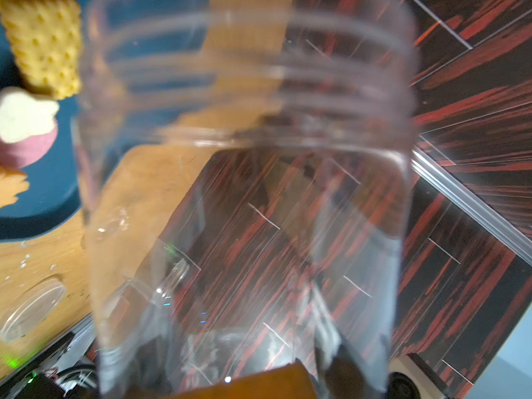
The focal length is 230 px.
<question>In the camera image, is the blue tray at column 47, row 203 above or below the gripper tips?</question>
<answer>In the camera image, the blue tray at column 47, row 203 is above the gripper tips.</answer>
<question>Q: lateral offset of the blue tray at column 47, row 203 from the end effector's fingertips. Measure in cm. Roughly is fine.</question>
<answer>Probably 16 cm to the left.</answer>
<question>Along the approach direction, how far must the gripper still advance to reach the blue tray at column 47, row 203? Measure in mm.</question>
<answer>102 mm more.</answer>
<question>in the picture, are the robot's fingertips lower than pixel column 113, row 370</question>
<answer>No.</answer>
